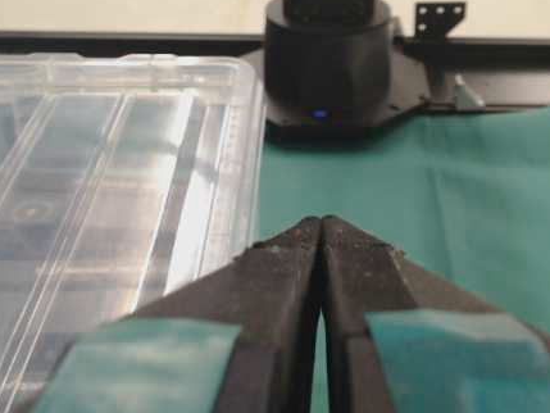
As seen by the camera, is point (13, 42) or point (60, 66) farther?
point (13, 42)

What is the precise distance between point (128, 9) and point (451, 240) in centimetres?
209.4

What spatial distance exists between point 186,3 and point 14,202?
87.62 inches

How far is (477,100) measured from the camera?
82.0cm

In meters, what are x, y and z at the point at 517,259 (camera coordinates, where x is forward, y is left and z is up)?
(0.627, -0.188, -0.041)

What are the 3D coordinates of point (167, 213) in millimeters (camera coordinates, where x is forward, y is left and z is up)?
(463, 61, -4)

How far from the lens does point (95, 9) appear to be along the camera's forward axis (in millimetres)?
2553

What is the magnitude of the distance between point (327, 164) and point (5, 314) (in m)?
0.41

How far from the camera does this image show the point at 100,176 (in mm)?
492

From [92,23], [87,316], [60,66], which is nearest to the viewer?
[87,316]

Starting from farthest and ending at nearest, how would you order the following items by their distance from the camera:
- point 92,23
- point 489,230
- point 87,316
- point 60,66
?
1. point 92,23
2. point 489,230
3. point 60,66
4. point 87,316

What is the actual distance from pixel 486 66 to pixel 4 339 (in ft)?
2.19

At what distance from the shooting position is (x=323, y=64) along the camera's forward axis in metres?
0.72

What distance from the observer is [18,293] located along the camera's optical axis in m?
0.41

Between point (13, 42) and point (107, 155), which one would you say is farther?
point (13, 42)

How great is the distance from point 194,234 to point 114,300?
0.06 metres

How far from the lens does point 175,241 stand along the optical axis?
441 mm

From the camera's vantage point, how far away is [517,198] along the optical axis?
703 millimetres

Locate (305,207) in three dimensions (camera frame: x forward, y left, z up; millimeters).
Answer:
(690, -26, -1)

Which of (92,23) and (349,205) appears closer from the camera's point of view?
(349,205)

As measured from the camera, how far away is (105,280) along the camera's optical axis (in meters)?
0.42

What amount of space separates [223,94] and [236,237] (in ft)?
0.42

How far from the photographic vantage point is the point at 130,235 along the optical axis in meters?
0.45
